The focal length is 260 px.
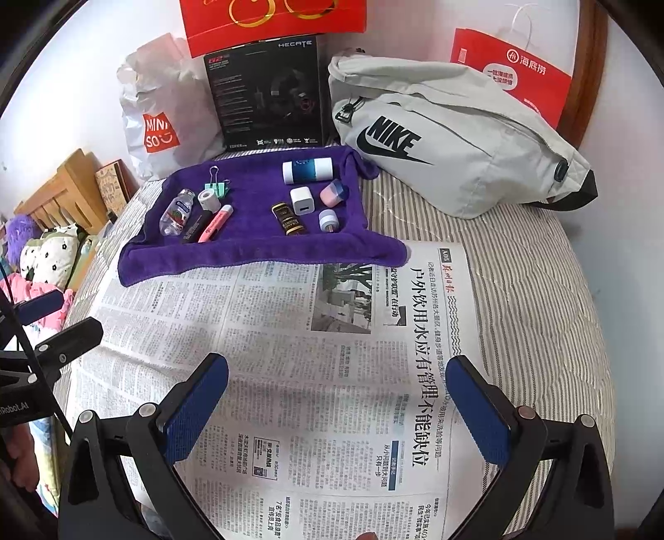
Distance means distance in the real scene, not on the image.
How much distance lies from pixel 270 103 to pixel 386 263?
35.8 centimetres

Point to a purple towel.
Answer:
(257, 249)

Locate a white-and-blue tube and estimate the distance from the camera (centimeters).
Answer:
(308, 170), 34.6 centimeters

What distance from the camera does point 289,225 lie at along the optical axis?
1.006 ft

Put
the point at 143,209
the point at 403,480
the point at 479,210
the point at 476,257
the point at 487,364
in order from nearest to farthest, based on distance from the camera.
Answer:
the point at 403,480 → the point at 487,364 → the point at 476,257 → the point at 479,210 → the point at 143,209

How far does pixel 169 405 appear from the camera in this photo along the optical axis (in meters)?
0.07

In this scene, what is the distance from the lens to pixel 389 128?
12.30 inches

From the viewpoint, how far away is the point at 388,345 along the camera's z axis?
0.24 meters

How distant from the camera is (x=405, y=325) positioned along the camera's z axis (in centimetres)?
24.6

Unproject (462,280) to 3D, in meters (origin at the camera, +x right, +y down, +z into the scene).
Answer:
(0.140, -0.003, 0.262)

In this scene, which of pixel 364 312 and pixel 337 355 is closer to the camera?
pixel 337 355

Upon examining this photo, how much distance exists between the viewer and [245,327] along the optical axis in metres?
0.25

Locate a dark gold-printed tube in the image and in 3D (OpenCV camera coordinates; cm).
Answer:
[290, 219], at (-5.9, -7.9, 31.2)

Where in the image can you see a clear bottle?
[176,212]

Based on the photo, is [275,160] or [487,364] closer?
[487,364]

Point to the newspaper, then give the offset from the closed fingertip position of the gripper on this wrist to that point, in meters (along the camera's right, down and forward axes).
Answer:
(290, 374), offset (-0.044, 0.047, 0.092)

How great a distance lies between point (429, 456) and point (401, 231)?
0.26 m

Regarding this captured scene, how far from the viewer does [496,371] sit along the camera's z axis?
21.3cm

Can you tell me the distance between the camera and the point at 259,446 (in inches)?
7.12

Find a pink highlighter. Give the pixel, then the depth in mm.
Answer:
[215,223], 315 mm

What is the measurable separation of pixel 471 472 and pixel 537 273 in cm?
27.1

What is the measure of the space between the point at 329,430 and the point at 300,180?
327 mm

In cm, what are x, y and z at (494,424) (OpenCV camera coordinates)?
(5.1, 4.6, 6.2)
